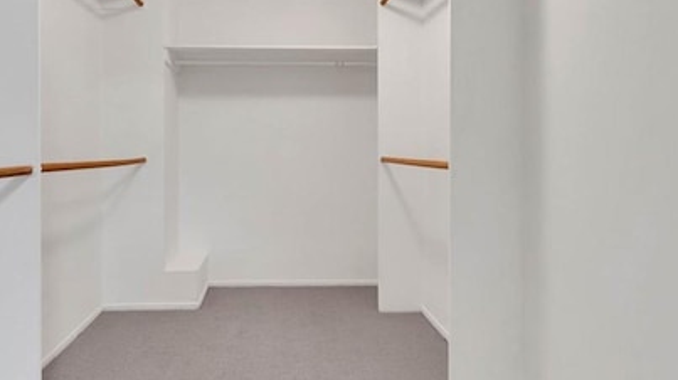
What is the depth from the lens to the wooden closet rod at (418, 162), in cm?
205.9
